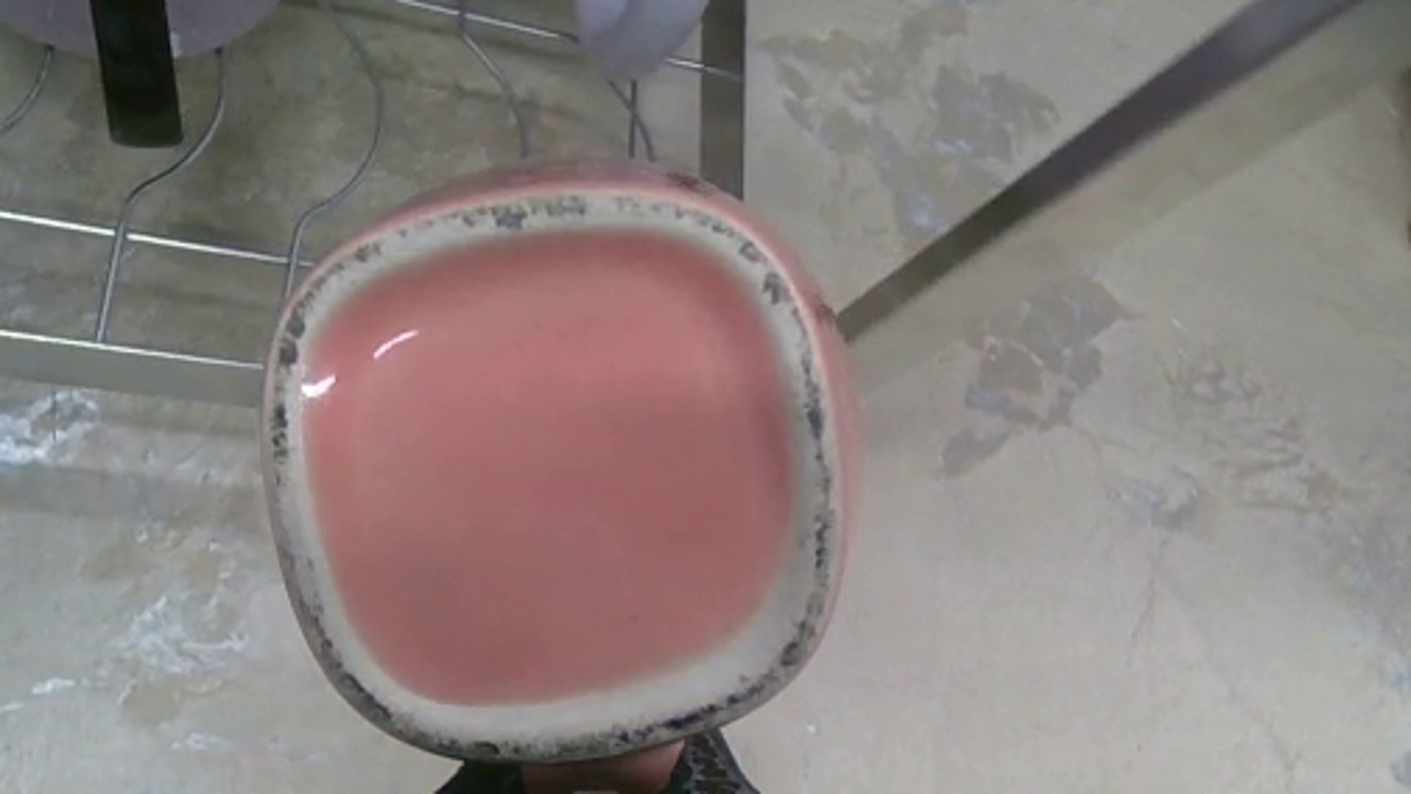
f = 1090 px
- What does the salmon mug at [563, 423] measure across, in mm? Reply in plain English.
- The salmon mug at [563, 423] measures 45 mm across.
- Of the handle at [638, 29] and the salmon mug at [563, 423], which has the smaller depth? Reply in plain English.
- Looking at the handle at [638, 29] and the salmon mug at [563, 423], what sits nearer the lens is the salmon mug.
